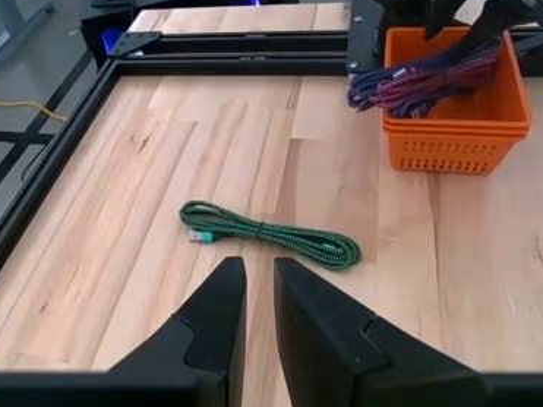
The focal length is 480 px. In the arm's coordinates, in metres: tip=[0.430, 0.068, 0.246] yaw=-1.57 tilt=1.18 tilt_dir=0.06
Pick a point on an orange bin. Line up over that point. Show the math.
Orange bin: at (460, 141)
Where the gripper would land: below the picture
Gap right in the picture ≈ 0.172 m
Gap up in the picture ≈ 0.266 m
Picture right, in the arm's axes = (cos(yaw), sin(yaw)) = (cos(-1.57), sin(-1.57)) = (0.001, -1.000)
Picture up, in the arm's axes = (-sin(yaw), cos(yaw)) = (1.000, 0.001)
Move = gap right × picture right + gap up × picture up = 0.172 × (0.001, -1.000) + 0.266 × (1.000, 0.001) = (0.266, -0.172) m
Goal = tip + move = (0.430, 0.068) + (0.266, -0.172) = (0.696, -0.104) m
Length of the move = √(0.266² + (-0.172)²) = 0.317 m
Already lined up (within 0.02 m)? 0.317 ≥ 0.02, so no
